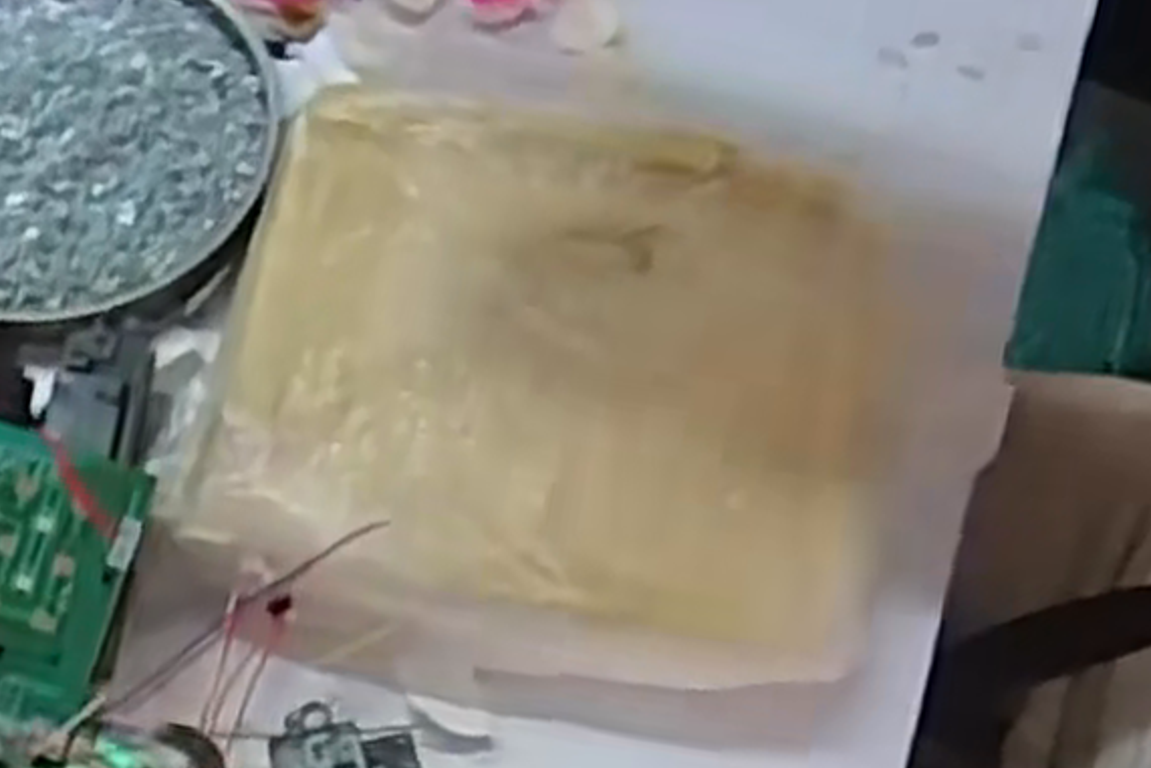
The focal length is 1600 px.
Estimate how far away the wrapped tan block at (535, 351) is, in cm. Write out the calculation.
Edge pixels: (210, 373), (877, 463)
Actual size ~ 18.6 cm
Size in pixels = sqrt((877 - 210)**2 + (463 - 373)**2) = 673 px
Depth = focal length * actual size / size in pixels = 1600 * 18.6 / 673 = 44.2 cm
